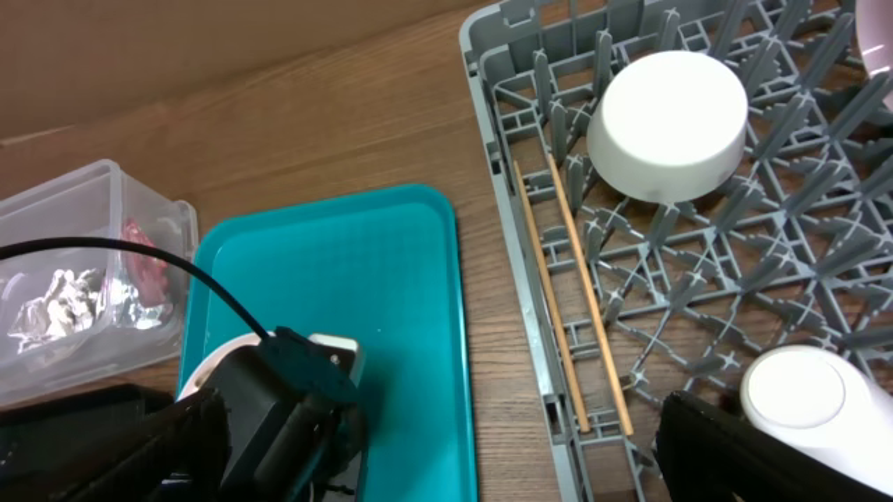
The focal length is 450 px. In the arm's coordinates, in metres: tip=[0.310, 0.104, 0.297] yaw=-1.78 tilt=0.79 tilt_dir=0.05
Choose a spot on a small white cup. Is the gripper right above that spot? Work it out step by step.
Small white cup: at (667, 124)
Spot straight below the gripper: (537, 405)
Offset right in the picture ~ 0.111 m
Offset up in the picture ~ 0.192 m
Picture right, in the arm's axes = (cos(yaw), sin(yaw)) = (cos(-1.78), sin(-1.78)) = (-0.208, -0.978)
Picture up, in the arm's axes = (-sin(yaw), cos(yaw)) = (0.978, -0.208)
Move = offset right * picture right + offset up * picture up = 0.111 * (-0.208, -0.978) + 0.192 * (0.978, -0.208) = (0.165, -0.148) m
Target = tip + move = (0.310, 0.104) + (0.165, -0.148) = (0.475, -0.044) m
Length of the move = sqrt(0.165**2 + (-0.148)**2) = 0.222 m
Lined up (within 0.02 m)? 0.222 >= 0.02, so no
